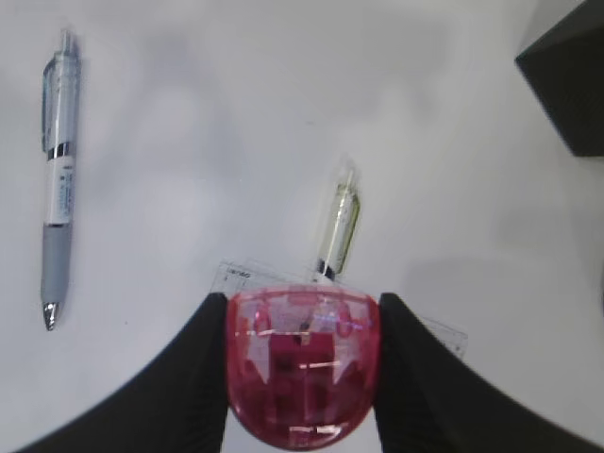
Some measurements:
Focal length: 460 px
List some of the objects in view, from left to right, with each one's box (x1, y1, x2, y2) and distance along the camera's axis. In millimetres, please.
1. gray pen: [41, 30, 80, 330], 232 mm
2. clear ruler: [211, 261, 468, 359], 263 mm

